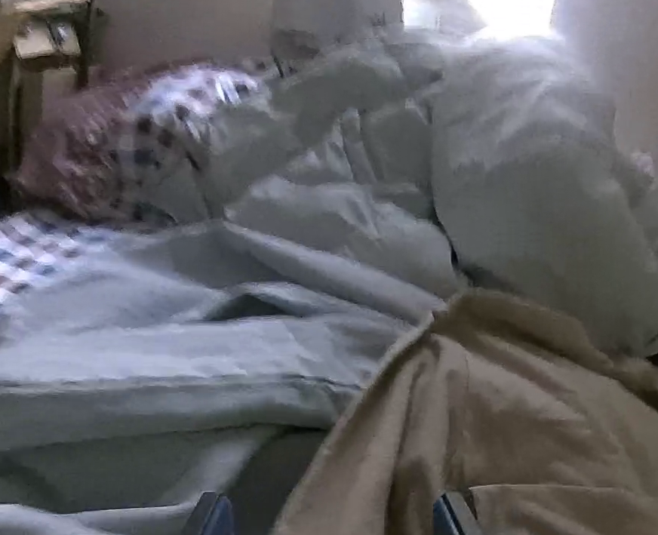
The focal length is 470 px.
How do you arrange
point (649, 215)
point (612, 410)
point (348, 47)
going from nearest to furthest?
point (612, 410) → point (649, 215) → point (348, 47)

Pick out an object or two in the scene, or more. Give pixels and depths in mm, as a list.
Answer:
- pale blue-grey garment (124, 375): 190 mm
- bulky grey-green duvet (524, 186): 385 mm
- tan garment (524, 481): 216 mm

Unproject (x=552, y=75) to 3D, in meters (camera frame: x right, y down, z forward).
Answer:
(0.235, -0.224, 0.437)

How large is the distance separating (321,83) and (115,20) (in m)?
0.965

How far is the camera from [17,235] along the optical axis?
577 millimetres

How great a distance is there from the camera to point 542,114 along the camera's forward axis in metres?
0.394

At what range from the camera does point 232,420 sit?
203 mm

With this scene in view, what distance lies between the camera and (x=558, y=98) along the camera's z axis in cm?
40.8

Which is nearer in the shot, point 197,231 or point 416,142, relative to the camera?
point 197,231

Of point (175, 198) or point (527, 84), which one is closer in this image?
point (527, 84)

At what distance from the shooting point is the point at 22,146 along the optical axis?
1015 mm

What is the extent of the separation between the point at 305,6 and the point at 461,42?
53.8 centimetres

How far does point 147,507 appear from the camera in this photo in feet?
0.548

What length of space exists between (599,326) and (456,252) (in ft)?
0.483

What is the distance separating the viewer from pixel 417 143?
0.526m

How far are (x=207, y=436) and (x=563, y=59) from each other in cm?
54.2

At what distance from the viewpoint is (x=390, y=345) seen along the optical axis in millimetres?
309

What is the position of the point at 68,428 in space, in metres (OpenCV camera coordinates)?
(-0.112, 0.063, 0.167)
